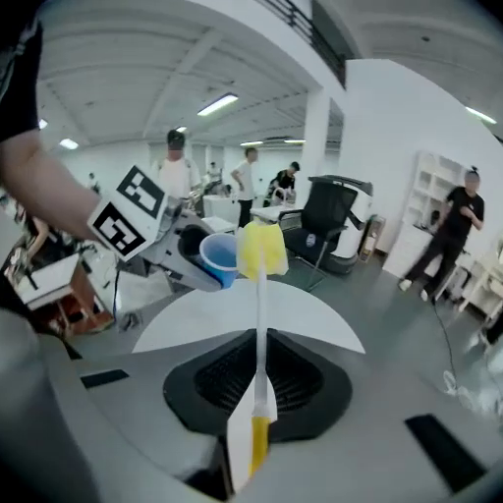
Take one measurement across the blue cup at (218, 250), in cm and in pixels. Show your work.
Physical size ≈ 7.4 cm
Opposite edges: (217, 233), (220, 282)
Size in pixels = √((220 − 217)² + (282 − 233)²) = 49 px
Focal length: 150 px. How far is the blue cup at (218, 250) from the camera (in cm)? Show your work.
Distance = focal length × physical size ÷ size in pixels = 150 × 7.4 ÷ 49 = 22.7 cm
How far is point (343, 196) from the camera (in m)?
1.24
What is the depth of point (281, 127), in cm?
342.4
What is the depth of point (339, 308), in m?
1.27
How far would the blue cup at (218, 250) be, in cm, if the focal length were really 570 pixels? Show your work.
Distance = focal length × physical size ÷ size in pixels = 570 × 7.4 ÷ 49 = 86.1 cm
